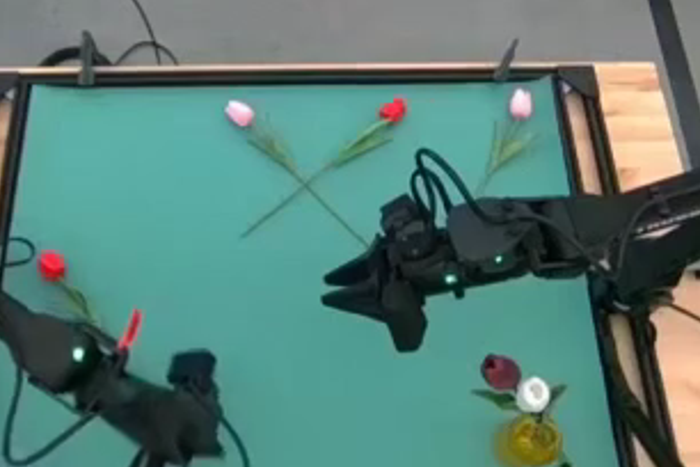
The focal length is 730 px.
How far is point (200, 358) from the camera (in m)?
0.861
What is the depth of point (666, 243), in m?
0.868
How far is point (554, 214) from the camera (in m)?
0.719
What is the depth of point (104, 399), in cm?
73.0
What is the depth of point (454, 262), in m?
0.733
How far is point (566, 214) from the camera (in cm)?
71.6
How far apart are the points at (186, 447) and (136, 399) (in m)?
0.159
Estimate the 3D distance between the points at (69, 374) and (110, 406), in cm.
5.3
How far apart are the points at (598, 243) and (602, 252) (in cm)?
1.6
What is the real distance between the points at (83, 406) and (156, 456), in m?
0.132
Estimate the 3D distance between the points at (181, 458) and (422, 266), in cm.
34.6
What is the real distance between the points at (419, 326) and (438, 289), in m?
0.065
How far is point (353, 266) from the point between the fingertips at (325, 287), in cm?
3.8
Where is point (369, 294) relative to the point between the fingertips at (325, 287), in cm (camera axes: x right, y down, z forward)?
4.2, 0.1, -4.3
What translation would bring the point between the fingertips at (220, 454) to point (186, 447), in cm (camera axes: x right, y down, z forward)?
-3.3, -3.1, -6.3
